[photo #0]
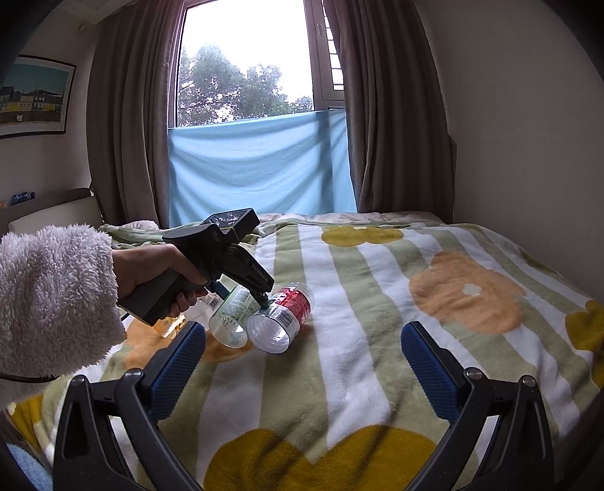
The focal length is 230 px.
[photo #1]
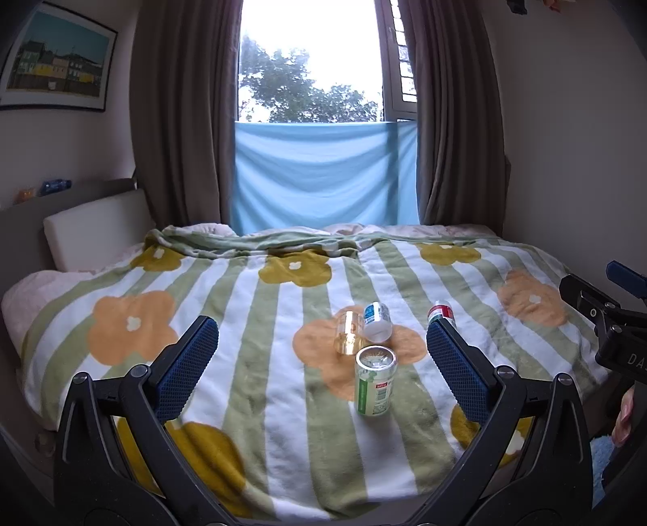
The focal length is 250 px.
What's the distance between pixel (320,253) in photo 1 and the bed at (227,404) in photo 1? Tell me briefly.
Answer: Around 0.63 meters, point to point.
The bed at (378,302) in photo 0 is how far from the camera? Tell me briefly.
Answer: Estimated at 0.39 meters.
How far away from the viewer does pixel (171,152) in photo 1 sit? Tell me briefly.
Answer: It's about 1.02 meters away.
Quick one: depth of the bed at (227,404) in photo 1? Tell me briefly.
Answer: Its depth is about 0.34 meters.
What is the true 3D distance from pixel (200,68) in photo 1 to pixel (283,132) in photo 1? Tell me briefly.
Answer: The distance is about 0.59 meters.
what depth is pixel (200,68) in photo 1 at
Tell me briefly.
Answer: Roughly 0.88 meters.
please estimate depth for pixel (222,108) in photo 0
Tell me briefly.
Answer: Pixel (222,108) in photo 0 sits about 1.09 meters away.
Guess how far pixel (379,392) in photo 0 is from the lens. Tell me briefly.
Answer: Close to 0.22 meters.
